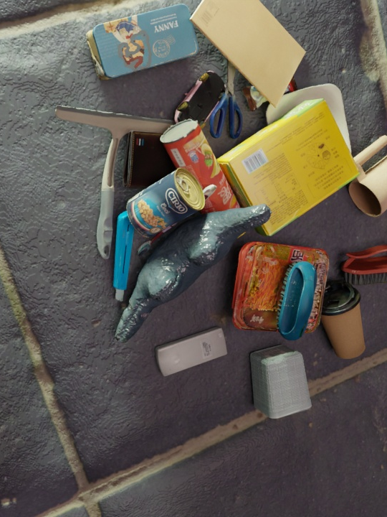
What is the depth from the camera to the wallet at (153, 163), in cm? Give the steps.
Opposite edges: (139, 132), (139, 188)
Physical span across the view ≈ 9.6 cm
Span in pixels = 188 - 132 = 56 px
Focal length ≈ 660 px
Depth = focal length * physical span / span in pixels = 660 * 9.6 / 56 = 113.1 cm
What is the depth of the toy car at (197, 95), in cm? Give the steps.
Opposite edges: (210, 71), (175, 123)
Physical span across the view ≈ 10.9 cm
Span in pixels = sqrt((210 - 175)^2 + (123 - 71)^2) = 63 px
Depth = focal length * physical span / span in pixels = 660 * 10.9 / 63 = 114.2 cm
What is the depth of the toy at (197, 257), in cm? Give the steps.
Opposite edges: (114, 338), (268, 207)
Physical span across the view ≈ 34.2 cm
Span in pixels = sqrt((268 - 114)^2 + (338 - 207)^2) = 202 px
Depth = focal length * physical span / span in pixels = 660 * 34.2 / 202 = 111.7 cm
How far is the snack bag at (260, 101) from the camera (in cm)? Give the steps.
Opposite edges: (246, 100), (296, 83)
Physical span across the view ≈ 9.6 cm
Span in pixels = sqrt((296 - 246)^2 + (100 - 83)^2) = 53 px
Depth = focal length * physical span / span in pixels = 660 * 9.6 / 53 = 119.5 cm
